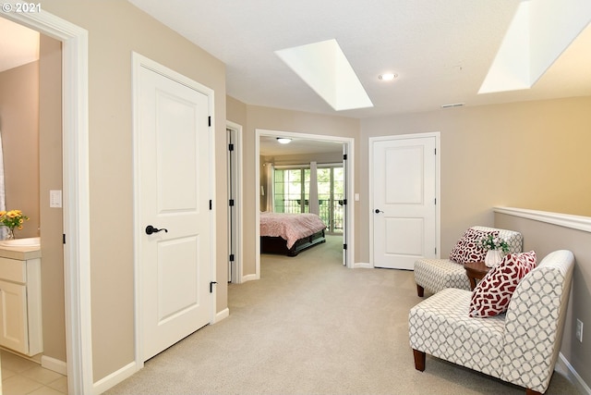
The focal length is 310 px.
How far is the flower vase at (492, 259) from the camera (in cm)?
277.1
